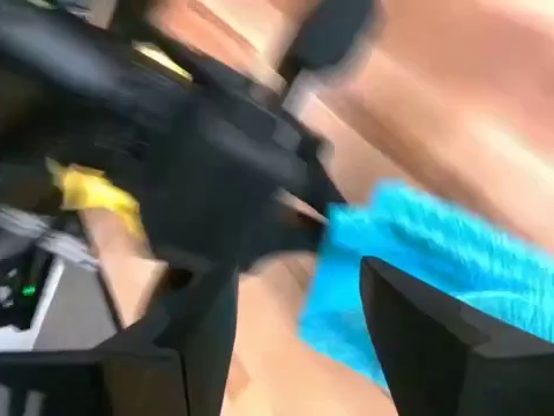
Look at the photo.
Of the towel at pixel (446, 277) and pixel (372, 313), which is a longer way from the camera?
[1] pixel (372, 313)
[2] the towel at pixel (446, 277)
[2] the towel at pixel (446, 277)
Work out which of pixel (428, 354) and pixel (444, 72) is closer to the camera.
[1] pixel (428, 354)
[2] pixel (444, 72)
[1] pixel (428, 354)
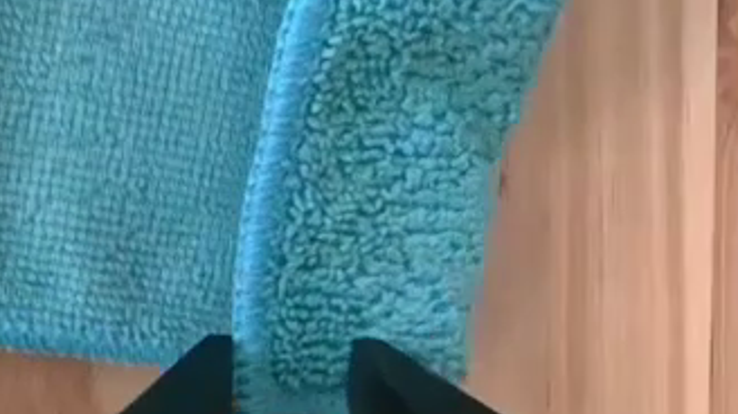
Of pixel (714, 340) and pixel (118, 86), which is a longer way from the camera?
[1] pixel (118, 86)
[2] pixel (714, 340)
[2] pixel (714, 340)
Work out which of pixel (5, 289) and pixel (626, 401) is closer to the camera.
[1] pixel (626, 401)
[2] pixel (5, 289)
[2] pixel (5, 289)
